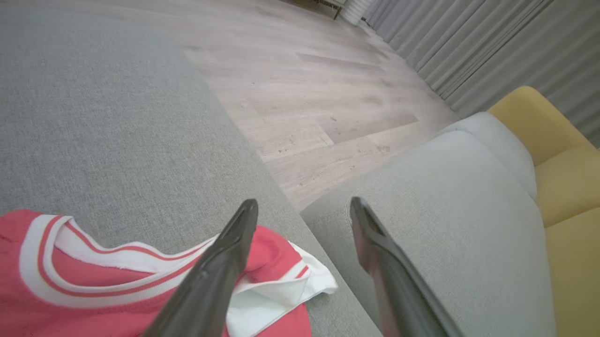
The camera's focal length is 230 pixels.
### In terms of distance to the camera, which is greater: the spot at pixel x=477, y=81 or the white-edged strap near x=281, y=286?
The spot at pixel x=477, y=81

### Which is farther from the spot the photo was taken from, the spot at pixel x=278, y=297 or the spot at pixel x=545, y=155?
The spot at pixel x=545, y=155

### Would you say the grey armrest near x=421, y=196 lies more than 25 inches from where the camera is? Reply YES or NO.
NO

### Which is at a greater distance from the camera, the spot at pixel x=291, y=63 or the spot at pixel x=227, y=81?
The spot at pixel x=291, y=63

### Find the distance between the spot at pixel x=358, y=130 and the camera.
51.7 inches

